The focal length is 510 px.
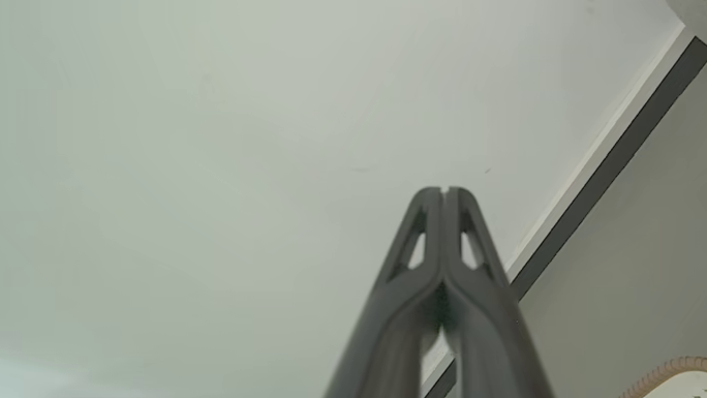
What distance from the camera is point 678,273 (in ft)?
1.923

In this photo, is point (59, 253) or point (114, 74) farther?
point (59, 253)

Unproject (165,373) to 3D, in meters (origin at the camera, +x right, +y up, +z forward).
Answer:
(-0.350, -0.330, 1.050)

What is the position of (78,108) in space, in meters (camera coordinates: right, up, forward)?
(-0.359, 0.121, 0.731)

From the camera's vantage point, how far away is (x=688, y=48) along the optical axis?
610 mm

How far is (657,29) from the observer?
24.05 inches

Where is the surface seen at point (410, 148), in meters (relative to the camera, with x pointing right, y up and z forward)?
(0.082, 0.074, 0.736)

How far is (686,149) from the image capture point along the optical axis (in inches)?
24.66

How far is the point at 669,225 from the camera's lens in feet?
2.044

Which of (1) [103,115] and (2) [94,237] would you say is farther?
(2) [94,237]

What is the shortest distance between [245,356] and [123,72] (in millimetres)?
562

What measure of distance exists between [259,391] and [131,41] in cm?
71.1

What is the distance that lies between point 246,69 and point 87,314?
0.554 meters

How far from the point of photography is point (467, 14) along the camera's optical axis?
619 millimetres

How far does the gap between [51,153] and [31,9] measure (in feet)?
0.666

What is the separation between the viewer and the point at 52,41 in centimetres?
67.8

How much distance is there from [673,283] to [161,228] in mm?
744

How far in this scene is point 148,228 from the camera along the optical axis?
0.846 m

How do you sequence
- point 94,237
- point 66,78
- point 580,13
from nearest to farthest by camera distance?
point 580,13, point 66,78, point 94,237

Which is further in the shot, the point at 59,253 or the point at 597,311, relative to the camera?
the point at 59,253

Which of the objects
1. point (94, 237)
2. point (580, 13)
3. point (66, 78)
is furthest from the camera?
point (94, 237)

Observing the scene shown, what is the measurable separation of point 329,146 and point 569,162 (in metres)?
0.365

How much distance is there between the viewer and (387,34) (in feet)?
2.105
